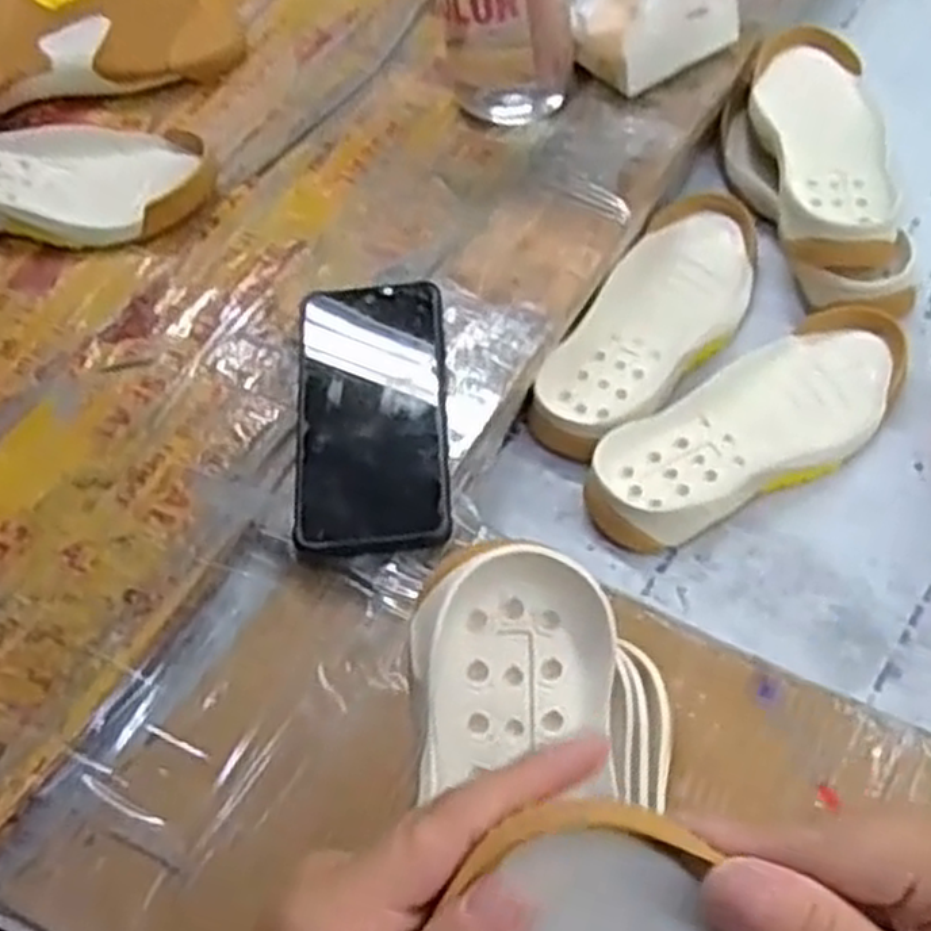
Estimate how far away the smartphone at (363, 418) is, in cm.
55.6
